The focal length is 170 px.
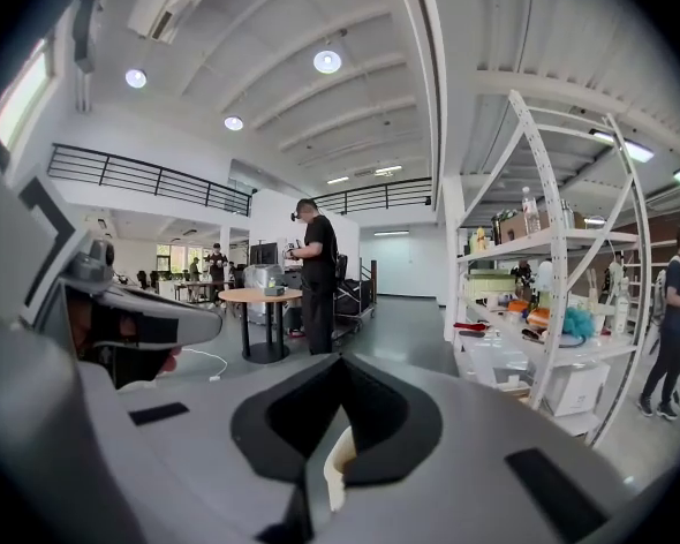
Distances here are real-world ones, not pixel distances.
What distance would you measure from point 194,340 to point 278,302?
1776 mm

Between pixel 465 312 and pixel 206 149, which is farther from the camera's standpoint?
pixel 206 149

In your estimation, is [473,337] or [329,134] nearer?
[473,337]

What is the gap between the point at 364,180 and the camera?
7191 millimetres

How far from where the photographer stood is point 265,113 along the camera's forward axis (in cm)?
375.2

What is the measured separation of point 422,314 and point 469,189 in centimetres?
256.6

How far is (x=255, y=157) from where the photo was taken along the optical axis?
514.0cm

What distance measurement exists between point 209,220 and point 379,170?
6.53 meters

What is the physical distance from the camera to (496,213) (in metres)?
1.26

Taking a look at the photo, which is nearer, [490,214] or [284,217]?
[490,214]

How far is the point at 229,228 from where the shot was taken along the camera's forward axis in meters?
4.89

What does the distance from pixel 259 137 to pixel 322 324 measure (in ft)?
22.57

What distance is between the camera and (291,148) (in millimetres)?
5638

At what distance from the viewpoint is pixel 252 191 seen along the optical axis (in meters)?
5.69

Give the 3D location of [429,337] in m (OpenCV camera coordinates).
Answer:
(1.297, 0.952, 2.299)

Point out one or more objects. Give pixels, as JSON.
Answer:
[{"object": "bin", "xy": [339, 468]}]

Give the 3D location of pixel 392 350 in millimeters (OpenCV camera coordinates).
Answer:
(635, 962, 1974)

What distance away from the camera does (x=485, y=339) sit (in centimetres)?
136.6
